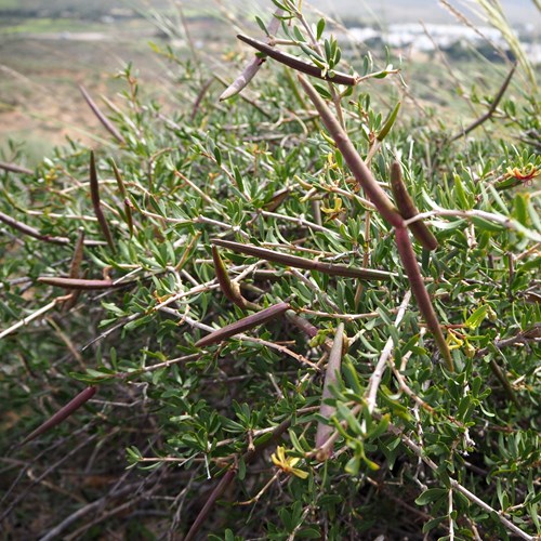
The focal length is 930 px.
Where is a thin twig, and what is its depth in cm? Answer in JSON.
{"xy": [384, 357], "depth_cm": 41.3}
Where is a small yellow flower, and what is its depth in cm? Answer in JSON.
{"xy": [287, 463], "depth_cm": 41.4}
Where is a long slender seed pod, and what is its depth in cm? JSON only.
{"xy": [304, 261], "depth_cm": 46.3}
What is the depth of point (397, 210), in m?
0.40
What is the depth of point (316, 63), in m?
0.47
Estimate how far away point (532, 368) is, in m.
0.55
